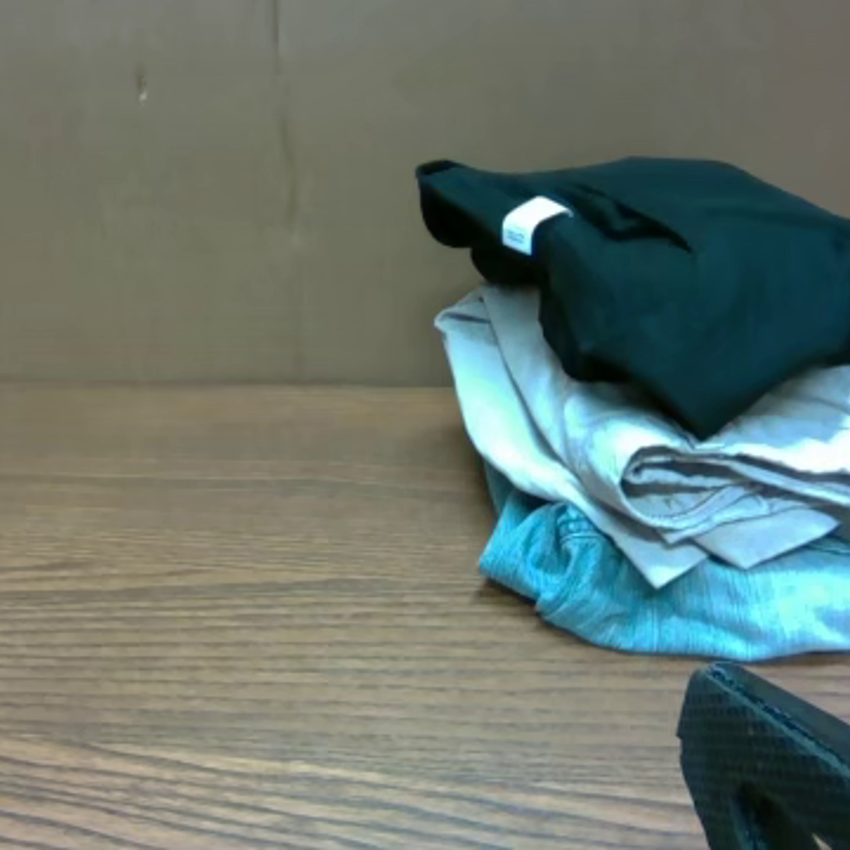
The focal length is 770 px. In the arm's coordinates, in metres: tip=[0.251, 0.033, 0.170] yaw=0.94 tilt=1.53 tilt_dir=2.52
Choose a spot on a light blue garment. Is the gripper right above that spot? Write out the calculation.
Light blue garment: pixel (839, 593)
Spot straight below the gripper: below the picture
Offset right in the picture: about 0.220 m
Offset up in the picture: about 0.198 m
Picture right, in the arm's axes = (cos(yaw), sin(yaw)) = (cos(0.94), sin(0.94)) = (0.590, 0.808)
Picture up, in the arm's axes = (-sin(yaw), cos(yaw)) = (-0.808, 0.590)
Move = offset right * picture right + offset up * picture up = 0.220 * (0.590, 0.808) + 0.198 * (-0.808, 0.590) = (-0.030, 0.295) m
Goal = tip + move = (0.251, 0.033) + (-0.030, 0.295) = (0.221, 0.328) m
Length of the move = sqrt((-0.030)^2 + 0.295^2) = 0.297 m
Lined up (within 0.02 m)? 0.297 >= 0.02, so no
